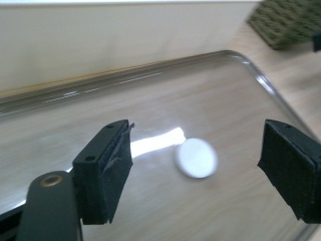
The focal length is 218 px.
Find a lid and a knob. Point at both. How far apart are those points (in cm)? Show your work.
Lid: at (114, 116), depth ~ 18.4 cm
Knob: at (196, 157), depth ~ 18.4 cm
Offset across the image ~ 7.8 cm
Depth offset = 18.4 - 18.4 = 0.0 cm
Straight-line distance = sqrt(offset across the image**2 + depth offset**2) = sqrt(7.8**2 + 0.0**2) = 7.8 cm
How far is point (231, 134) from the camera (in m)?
0.217
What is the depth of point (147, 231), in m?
0.147
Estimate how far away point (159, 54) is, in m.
0.218
